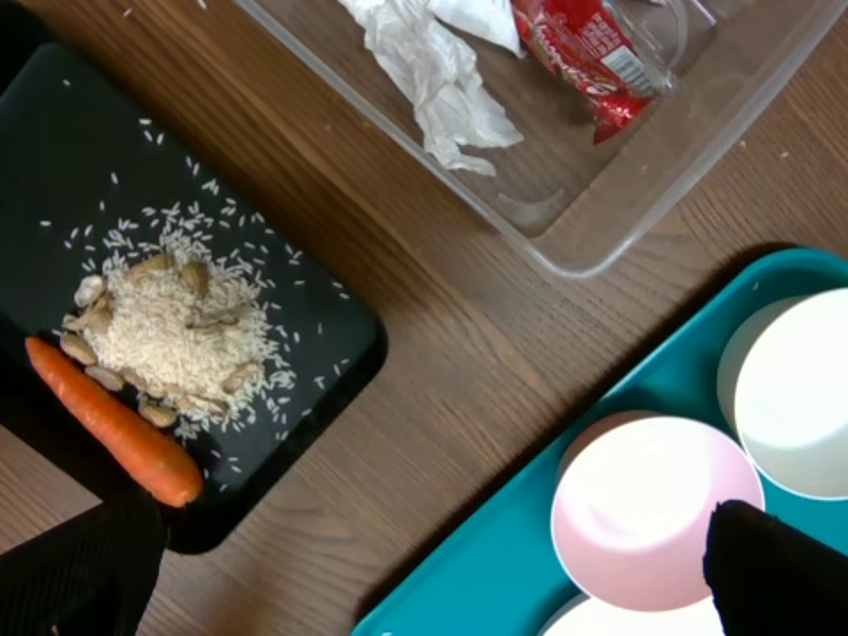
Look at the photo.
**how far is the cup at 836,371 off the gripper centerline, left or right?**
Right by 0.236 m.

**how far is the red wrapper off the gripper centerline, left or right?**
Right by 0.069 m.

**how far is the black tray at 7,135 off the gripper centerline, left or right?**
Left by 0.240 m.

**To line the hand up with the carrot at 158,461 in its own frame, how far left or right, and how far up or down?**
Left by 0.161 m, down by 0.147 m.

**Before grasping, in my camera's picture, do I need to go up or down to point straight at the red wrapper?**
Up.

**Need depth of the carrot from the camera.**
0.330 m.

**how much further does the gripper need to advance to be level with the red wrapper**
0.263 m.

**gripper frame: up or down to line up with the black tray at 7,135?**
Up.

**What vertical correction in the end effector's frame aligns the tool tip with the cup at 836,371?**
Down by 0.104 m.

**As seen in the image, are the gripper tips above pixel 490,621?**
Yes.

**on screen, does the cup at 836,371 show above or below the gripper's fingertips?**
Above.

